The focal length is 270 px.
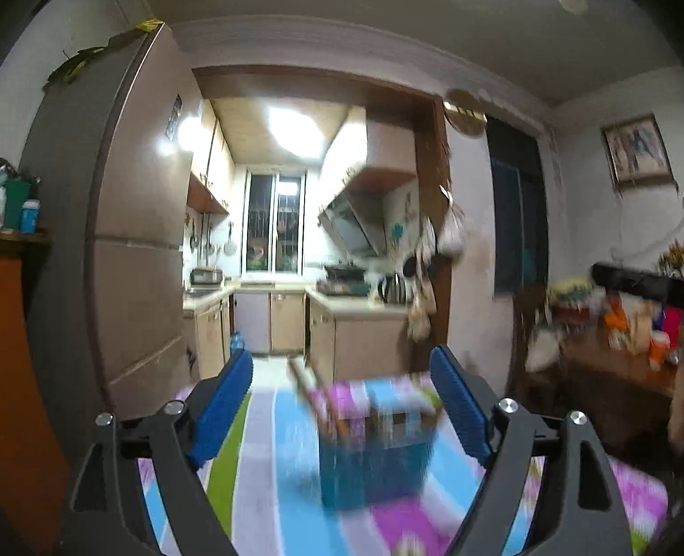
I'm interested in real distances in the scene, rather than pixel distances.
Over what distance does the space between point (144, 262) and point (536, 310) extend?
2.197 metres

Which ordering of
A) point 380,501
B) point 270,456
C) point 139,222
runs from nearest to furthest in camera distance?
point 380,501
point 270,456
point 139,222

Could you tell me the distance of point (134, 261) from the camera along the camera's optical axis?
603mm

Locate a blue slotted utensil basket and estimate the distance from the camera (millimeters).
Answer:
(376, 463), 255 millimeters

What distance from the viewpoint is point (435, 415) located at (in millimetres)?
291

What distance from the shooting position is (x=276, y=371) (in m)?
2.496

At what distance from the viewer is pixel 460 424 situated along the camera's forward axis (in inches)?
3.36

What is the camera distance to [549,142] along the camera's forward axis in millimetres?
1676

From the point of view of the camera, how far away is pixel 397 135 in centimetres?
159.0

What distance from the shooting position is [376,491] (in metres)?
0.261

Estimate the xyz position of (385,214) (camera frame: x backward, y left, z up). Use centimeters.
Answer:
(-222.0, -36.7, 53.5)

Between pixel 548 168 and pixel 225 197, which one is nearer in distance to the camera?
pixel 548 168

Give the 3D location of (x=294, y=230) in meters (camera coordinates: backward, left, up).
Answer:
(-3.460, 0.619, 0.621)

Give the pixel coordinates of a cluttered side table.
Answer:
(623,348)

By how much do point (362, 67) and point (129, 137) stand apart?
131.8 centimetres

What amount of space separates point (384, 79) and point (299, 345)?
2.639m

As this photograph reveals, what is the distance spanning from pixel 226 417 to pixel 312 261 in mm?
3375

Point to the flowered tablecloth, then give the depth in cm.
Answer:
[260, 489], 29.1 cm

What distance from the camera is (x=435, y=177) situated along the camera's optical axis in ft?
4.690

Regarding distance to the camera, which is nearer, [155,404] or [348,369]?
[155,404]
